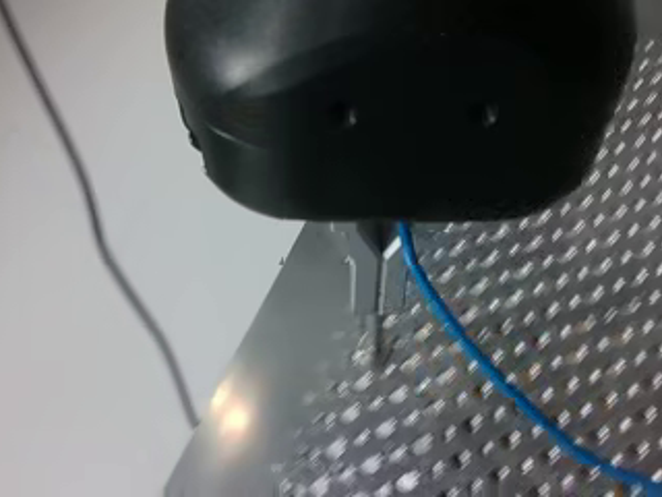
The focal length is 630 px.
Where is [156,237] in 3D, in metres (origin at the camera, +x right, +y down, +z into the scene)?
(-0.115, -0.007, 0.416)

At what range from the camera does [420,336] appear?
0.351 meters

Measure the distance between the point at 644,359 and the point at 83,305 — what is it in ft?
1.081

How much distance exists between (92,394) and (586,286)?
0.958 feet

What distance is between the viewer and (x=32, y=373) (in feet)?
1.221

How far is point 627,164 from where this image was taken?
40.1 cm

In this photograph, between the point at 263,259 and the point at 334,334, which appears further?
the point at 263,259

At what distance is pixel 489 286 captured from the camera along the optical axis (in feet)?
1.195

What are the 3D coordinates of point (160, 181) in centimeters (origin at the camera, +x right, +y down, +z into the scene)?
(-11.8, -4.6, 43.8)

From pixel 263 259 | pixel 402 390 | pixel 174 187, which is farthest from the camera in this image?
pixel 174 187

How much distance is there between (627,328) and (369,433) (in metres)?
0.155

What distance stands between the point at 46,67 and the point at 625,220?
1.470 ft

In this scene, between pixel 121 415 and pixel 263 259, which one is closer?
pixel 121 415

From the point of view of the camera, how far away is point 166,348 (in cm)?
37.5

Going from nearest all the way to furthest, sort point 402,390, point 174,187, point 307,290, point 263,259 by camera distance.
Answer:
1. point 402,390
2. point 307,290
3. point 263,259
4. point 174,187

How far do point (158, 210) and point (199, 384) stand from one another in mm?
130

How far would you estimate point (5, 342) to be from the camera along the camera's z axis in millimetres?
384

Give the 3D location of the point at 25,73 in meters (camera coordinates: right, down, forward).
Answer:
(-0.247, -0.141, 0.515)

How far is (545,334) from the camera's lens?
34.8cm

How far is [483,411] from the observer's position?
0.329 metres

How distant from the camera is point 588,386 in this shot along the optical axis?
33.2 centimetres

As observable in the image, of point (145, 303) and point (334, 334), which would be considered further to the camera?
point (145, 303)

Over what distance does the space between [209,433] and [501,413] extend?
154 mm
